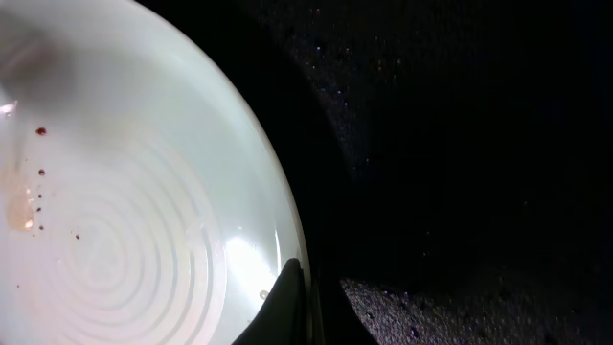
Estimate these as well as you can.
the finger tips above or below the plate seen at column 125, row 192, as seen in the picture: below
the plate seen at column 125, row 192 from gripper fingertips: 75 mm
